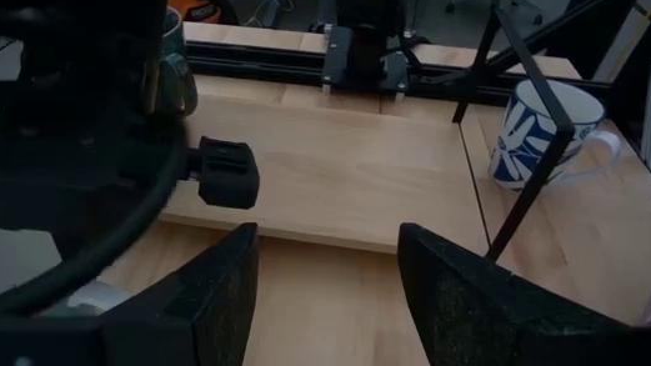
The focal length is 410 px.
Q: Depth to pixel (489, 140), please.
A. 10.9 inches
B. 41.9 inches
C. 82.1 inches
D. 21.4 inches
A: D. 21.4 inches
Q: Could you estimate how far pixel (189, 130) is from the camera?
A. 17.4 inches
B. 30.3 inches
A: A. 17.4 inches
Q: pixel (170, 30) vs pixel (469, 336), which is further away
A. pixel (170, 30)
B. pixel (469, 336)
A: A. pixel (170, 30)
